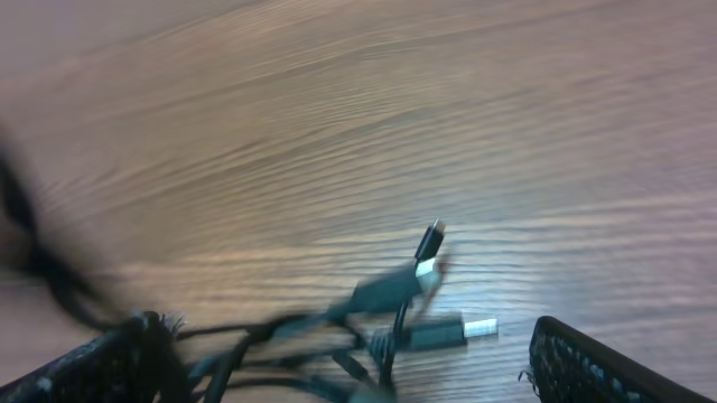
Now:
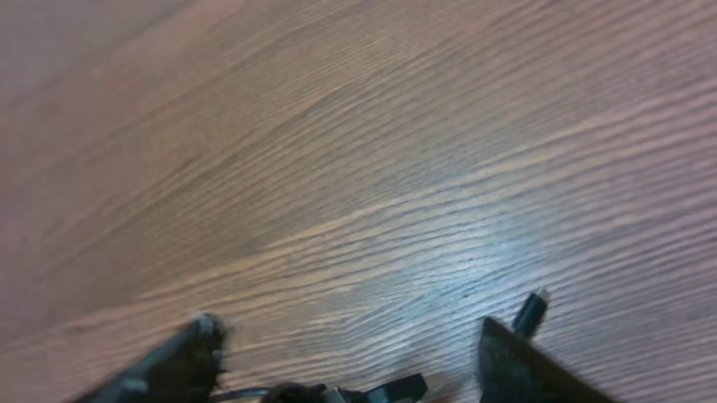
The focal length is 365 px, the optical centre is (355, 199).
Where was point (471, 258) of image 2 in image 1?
[518, 299]
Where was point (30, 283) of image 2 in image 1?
[75, 222]
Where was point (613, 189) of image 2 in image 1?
[671, 268]
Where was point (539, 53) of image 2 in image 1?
[618, 122]
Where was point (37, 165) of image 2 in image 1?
[103, 112]
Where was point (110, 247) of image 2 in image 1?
[159, 206]
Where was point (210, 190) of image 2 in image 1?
[269, 175]
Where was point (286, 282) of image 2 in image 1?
[329, 280]
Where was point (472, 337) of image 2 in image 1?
[506, 375]
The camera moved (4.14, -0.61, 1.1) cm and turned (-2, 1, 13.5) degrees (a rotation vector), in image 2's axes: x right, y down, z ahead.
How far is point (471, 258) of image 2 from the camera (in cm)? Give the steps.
In image 1: (518, 299)
Lens distortion: small
Corrected for the turn = (518, 299) rotated by (2, -1, -13.5) degrees = (526, 246)
Disparity in x = 526 − 471 = 55 px
Pixels from centre = 526 − 355 = 171 px
Depth = (focal length × move right − pixels from centre × move ahead) / disparity = (365 × 4.14 − 171 × 1.1) / 55 = (1511.1 − 188.1) / 55 = 1323 / 55 = 24.1 cm
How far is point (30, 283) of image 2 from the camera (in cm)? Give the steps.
In image 1: (75, 222)
Lens distortion: small
Corrected for the turn = (75, 222) rotated by (2, -1, -13.5) degrees = (78, 276)
Disparity in x = 78 − 30 = 48 px
Pixels from centre = 78 − 355 = -277 px
Depth = (focal length × move right − pixels from centre × move ahead) / disparity = (365 × 4.14 − (-277) × 1.1) / 48 = (1511.1 − (-304.7)) / 48 = 1815.8 / 48 = 37.8 cm
